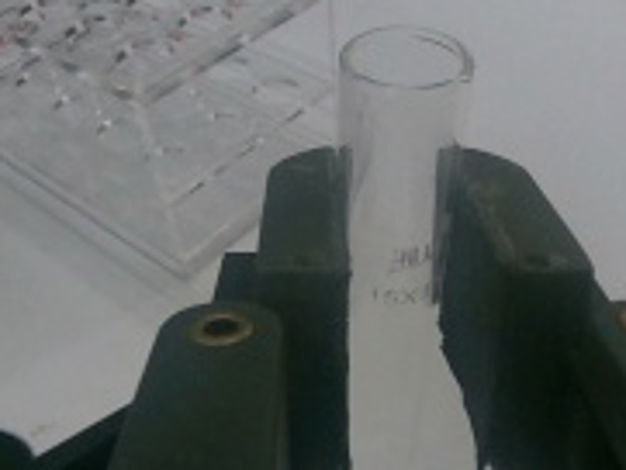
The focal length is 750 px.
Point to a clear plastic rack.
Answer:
(105, 29)

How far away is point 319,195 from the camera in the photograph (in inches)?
3.66

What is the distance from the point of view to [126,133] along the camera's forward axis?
255 millimetres

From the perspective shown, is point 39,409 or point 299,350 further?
point 39,409

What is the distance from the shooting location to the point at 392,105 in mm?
81

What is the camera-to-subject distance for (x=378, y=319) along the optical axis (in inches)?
3.71

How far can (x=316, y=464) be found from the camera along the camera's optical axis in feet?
0.277

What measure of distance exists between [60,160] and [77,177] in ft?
0.045

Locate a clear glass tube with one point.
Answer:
(399, 177)

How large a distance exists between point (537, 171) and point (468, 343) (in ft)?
0.659

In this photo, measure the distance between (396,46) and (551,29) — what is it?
282 millimetres

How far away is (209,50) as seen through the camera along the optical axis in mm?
212

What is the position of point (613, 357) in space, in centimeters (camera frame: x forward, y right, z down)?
(6.8, 2.8, 1.1)

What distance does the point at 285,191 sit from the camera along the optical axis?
94 mm

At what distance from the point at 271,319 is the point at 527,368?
2.8cm

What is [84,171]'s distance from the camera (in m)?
0.284

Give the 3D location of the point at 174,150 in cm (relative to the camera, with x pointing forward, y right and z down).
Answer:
(24.9, -4.5, -2.8)

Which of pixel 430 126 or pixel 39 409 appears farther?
pixel 39 409

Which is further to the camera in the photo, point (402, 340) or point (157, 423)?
point (402, 340)
